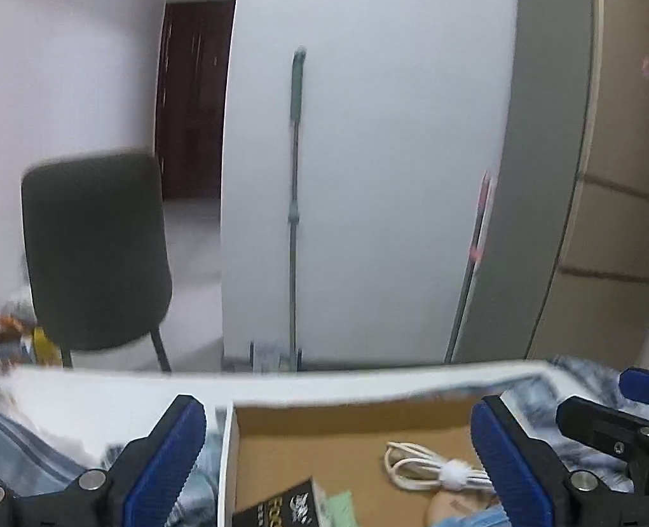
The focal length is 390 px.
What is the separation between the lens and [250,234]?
133.8 centimetres

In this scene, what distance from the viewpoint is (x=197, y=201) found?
12.841 ft

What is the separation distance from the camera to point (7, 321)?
1305 mm

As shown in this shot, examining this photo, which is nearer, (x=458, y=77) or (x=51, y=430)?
(x=51, y=430)

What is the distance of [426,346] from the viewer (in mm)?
1554

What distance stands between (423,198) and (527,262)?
430 millimetres

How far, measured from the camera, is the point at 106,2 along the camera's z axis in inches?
81.31

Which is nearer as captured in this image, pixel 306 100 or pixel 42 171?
pixel 42 171

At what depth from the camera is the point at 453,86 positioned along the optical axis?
1180 millimetres

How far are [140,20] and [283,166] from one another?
2818mm

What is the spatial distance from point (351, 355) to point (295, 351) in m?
0.226

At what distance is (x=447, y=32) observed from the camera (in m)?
1.108

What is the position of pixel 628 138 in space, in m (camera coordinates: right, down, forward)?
(0.788, -0.349, 0.754)

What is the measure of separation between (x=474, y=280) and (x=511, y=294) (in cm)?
29.7

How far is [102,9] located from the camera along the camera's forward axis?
6.739ft

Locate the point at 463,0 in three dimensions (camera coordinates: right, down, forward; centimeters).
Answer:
(46.1, -91.7, 106.3)

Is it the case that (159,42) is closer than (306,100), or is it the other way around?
(306,100)
